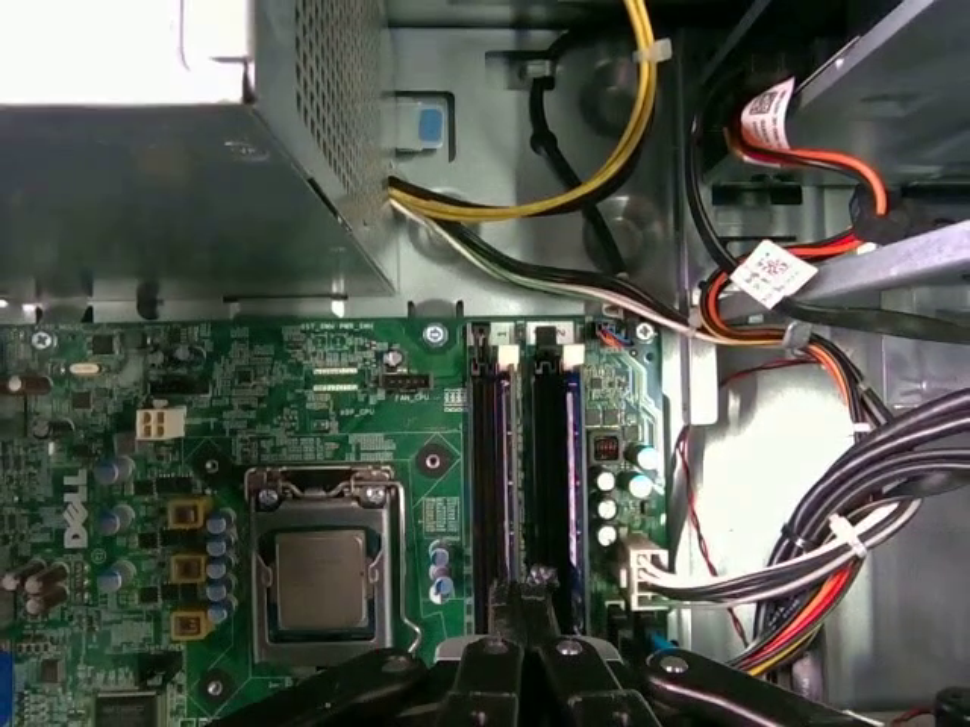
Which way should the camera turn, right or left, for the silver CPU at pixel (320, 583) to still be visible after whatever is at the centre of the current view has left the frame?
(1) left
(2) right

1

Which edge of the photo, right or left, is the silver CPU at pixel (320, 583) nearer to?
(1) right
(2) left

2

